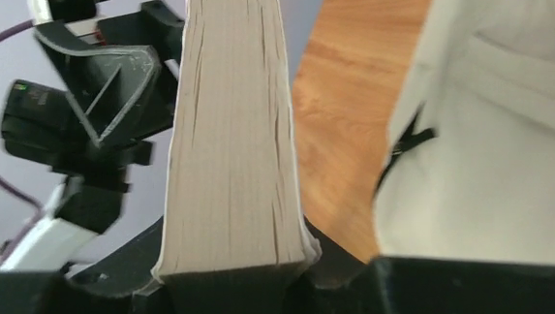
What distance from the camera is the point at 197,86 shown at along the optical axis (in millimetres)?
94

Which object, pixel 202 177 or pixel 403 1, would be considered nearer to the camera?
pixel 202 177

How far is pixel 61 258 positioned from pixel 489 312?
1.669 feet

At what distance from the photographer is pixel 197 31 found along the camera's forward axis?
0.102 meters

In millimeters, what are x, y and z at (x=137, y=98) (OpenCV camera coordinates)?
(-83, -34, 237)

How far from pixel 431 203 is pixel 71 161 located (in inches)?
12.70

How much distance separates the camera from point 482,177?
1.057 ft

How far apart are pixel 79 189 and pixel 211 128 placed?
1.114 ft

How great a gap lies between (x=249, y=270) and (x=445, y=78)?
0.358 metres

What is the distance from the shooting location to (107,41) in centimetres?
30.3

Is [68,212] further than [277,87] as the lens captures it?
Yes

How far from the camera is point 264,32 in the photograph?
10.3cm

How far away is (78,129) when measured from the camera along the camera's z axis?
35.4cm

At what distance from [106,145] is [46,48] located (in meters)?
0.083

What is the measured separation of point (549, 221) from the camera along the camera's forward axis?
10.60 inches

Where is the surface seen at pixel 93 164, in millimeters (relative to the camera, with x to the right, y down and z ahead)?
(-176, 7, 380)

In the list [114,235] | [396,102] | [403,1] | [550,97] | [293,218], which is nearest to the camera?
[293,218]

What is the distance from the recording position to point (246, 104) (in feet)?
0.304

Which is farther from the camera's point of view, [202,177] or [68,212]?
[68,212]

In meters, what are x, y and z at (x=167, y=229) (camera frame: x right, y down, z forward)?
(-0.021, 0.013, 0.076)

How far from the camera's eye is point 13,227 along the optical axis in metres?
0.739

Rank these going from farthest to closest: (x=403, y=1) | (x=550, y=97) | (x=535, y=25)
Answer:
(x=403, y=1) > (x=535, y=25) > (x=550, y=97)

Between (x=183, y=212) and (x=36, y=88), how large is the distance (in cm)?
33.0
